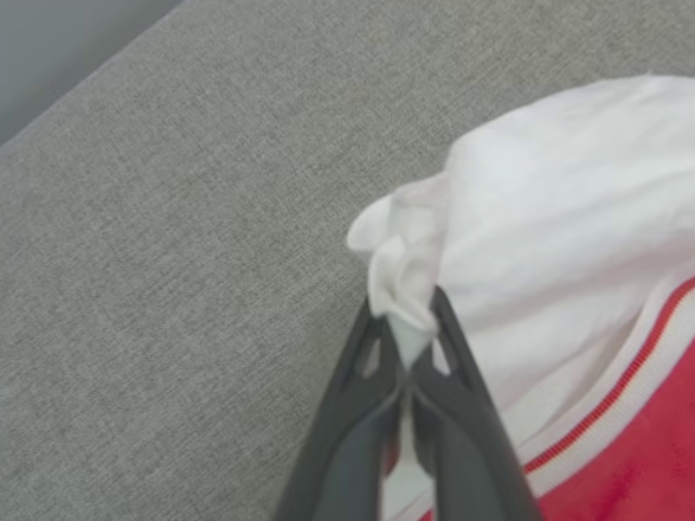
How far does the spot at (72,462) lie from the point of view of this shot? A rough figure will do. 169 mm
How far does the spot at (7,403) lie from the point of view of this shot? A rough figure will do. 177 mm
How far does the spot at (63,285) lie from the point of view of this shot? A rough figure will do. 181 mm
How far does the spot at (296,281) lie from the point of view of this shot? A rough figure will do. 168 mm
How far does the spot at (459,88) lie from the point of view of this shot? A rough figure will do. 171 mm
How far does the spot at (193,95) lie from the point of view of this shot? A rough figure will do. 187 mm
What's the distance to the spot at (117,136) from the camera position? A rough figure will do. 190 mm
